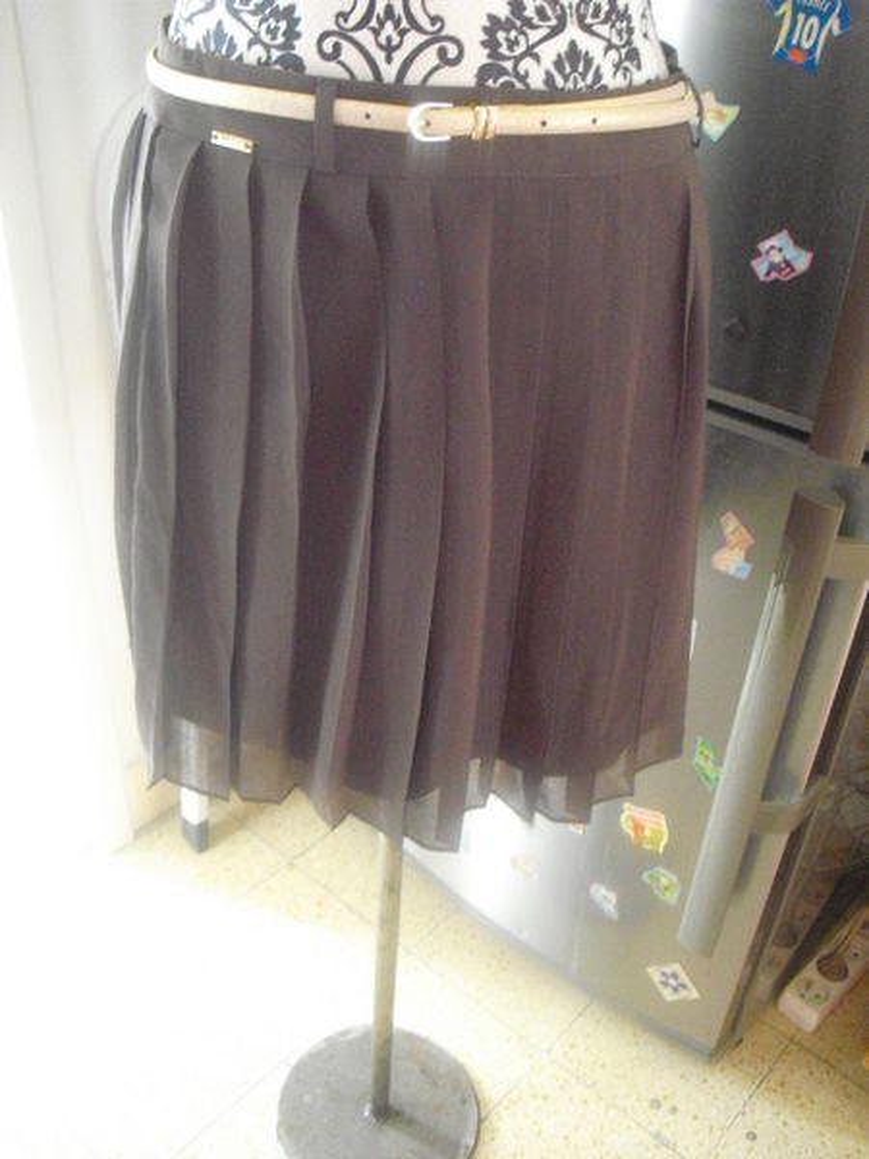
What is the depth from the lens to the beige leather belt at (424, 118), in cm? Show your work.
Opposite edges: (154, 89), (700, 118)
Actual size across the view ≈ 30.8 cm
Size in pixels = √((700 − 154)² + (118 − 89)²) = 547 px
Focal length ≈ 1200 px
Depth = focal length × actual size ÷ size in pixels = 1200 × 30.8 ÷ 547 = 67.6 cm
